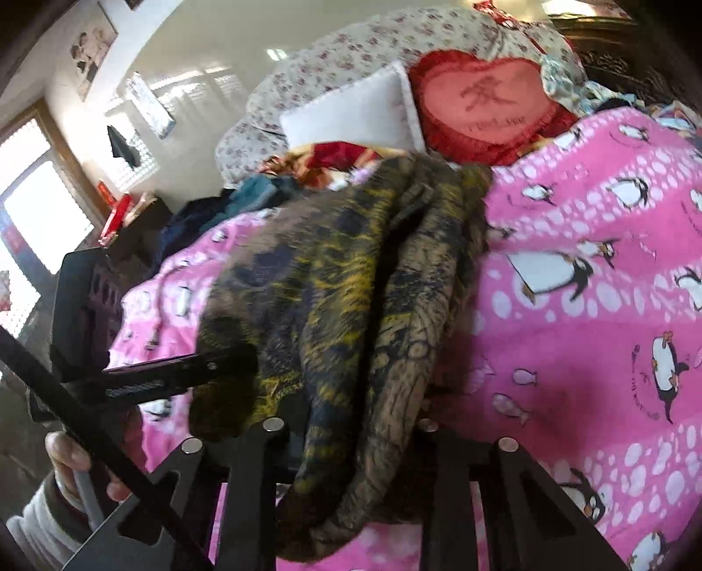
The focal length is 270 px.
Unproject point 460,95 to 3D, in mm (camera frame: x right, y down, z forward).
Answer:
(261, -476, 442)

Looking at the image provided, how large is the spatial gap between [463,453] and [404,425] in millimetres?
21

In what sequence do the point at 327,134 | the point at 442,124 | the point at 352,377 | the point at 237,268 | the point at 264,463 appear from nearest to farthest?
the point at 264,463 → the point at 352,377 → the point at 237,268 → the point at 442,124 → the point at 327,134

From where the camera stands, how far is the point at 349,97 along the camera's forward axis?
54.8 centimetres

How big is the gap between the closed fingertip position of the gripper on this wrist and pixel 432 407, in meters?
0.052

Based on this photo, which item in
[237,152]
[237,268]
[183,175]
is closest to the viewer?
[237,268]

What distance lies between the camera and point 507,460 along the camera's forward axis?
0.058m

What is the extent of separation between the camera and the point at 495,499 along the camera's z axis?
0.168 ft

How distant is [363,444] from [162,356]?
0.325 meters

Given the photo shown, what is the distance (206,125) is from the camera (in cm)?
104.6

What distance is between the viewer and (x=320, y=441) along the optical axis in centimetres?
7.8

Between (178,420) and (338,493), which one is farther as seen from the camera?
(178,420)

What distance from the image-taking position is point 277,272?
0.511 ft

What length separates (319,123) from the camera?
0.602 m

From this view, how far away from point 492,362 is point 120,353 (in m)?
0.587

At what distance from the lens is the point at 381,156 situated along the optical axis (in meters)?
0.487

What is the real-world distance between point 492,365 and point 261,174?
30.75 inches

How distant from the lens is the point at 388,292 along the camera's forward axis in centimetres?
9.9

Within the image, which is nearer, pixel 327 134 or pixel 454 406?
pixel 454 406

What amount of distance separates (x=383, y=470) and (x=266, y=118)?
985mm

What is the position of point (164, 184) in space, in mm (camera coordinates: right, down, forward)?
(-1244, -806, 1403)

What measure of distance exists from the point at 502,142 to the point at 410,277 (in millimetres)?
535

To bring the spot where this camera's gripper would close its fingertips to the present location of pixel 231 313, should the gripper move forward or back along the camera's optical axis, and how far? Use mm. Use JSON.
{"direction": "forward", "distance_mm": 37}

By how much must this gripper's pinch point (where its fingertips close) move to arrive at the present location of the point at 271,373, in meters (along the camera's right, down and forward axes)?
(-0.040, 0.000, 0.005)

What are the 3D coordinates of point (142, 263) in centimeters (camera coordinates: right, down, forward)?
(-193.5, -37.0, 200.9)

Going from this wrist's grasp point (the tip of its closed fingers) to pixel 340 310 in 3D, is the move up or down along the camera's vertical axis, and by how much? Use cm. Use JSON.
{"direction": "up", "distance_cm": 3.4}

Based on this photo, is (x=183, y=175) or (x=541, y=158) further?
(x=183, y=175)
